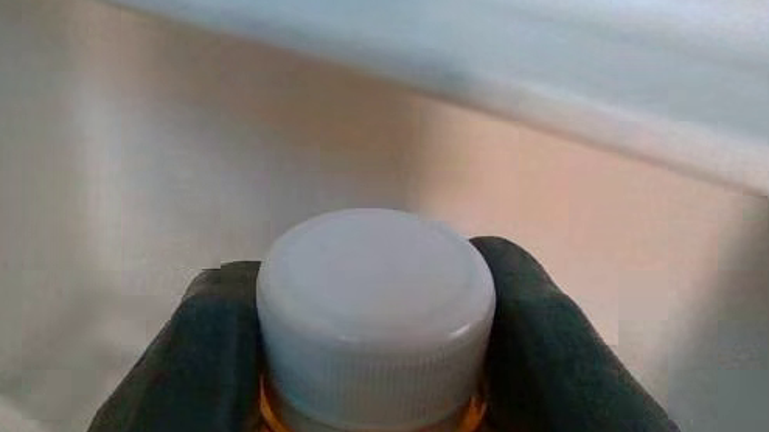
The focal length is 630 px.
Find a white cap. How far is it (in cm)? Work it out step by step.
Position in the image: (376, 299)
Opposite edges: (263, 334), (487, 334)
Span in pixels = 487 − 263 = 224 px
True span ≈ 2.5 cm
Distance from the camera = focal length × true span ÷ span in pixels = 630 × 2.5 ÷ 224 = 7.0 cm
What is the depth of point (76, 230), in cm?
29.4
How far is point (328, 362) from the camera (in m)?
0.067
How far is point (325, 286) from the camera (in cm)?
7.3
